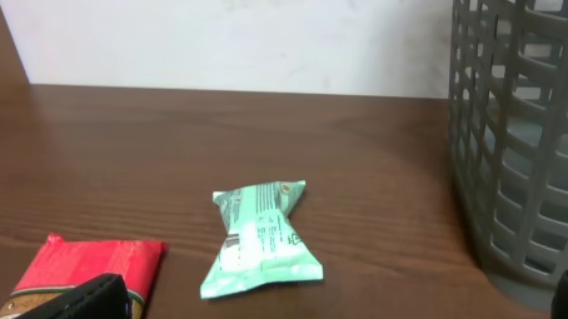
Question: If a scanner swept across the photo starting from its left edge, which would it reach first, the mint-green packet @ (265, 255) or the red packet @ (69, 262)?
Answer: The red packet

Question: Which half of the picture would contain the red packet @ (69, 262), left or right, after a flip that keeps the top and bottom edges where they are?
Answer: Right

